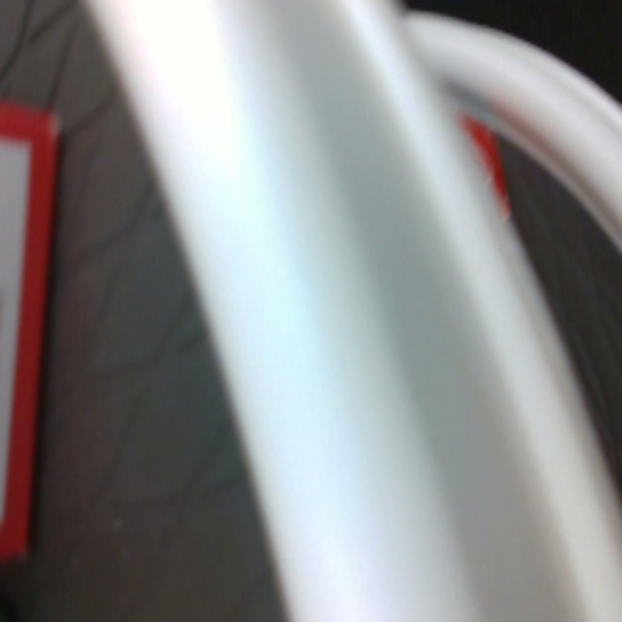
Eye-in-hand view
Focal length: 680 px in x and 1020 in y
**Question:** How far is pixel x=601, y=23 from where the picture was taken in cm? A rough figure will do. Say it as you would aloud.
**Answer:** twenty-one centimetres

